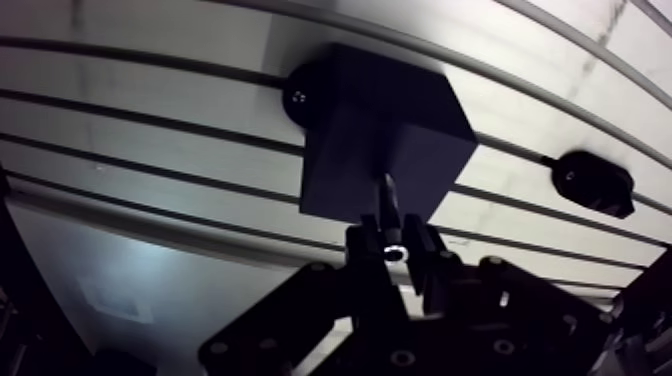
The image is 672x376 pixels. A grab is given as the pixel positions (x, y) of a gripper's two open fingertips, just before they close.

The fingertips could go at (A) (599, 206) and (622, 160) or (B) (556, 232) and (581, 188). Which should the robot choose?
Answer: A

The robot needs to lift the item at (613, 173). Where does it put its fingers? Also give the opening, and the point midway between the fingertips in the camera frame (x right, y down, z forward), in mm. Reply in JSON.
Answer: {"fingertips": [[585, 210], [615, 149]], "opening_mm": 72, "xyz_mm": [242, -9, 270]}

